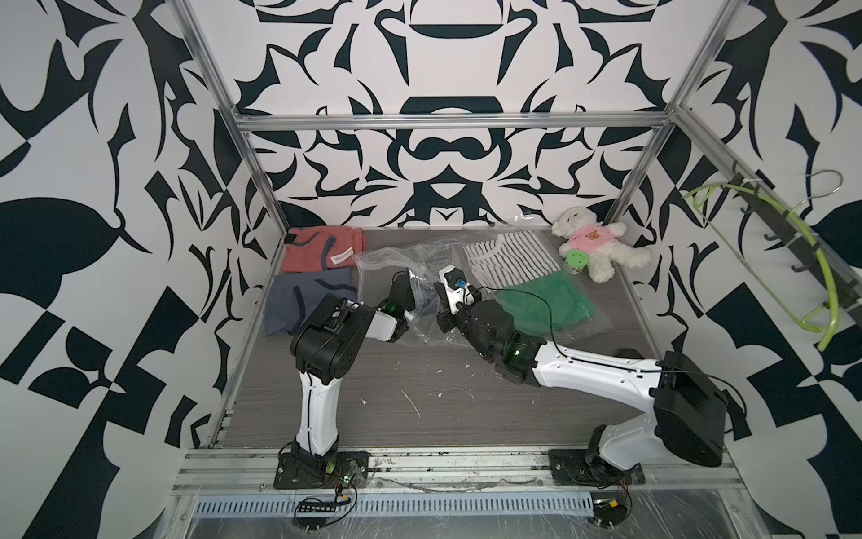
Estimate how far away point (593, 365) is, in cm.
51.4
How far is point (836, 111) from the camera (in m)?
0.56
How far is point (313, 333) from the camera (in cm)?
55.5
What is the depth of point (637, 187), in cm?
109.8
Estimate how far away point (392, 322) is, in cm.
74.5
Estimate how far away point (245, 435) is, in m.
0.81
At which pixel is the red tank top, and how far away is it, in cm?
(306, 249), 112.8 cm
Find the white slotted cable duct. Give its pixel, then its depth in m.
(532, 503), 0.719 m
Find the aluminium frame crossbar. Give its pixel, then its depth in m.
(653, 118), 0.937 m
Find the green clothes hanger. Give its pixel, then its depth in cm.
(807, 321), 56.6 cm
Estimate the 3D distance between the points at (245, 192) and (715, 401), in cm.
117.7
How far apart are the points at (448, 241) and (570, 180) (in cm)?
44.5
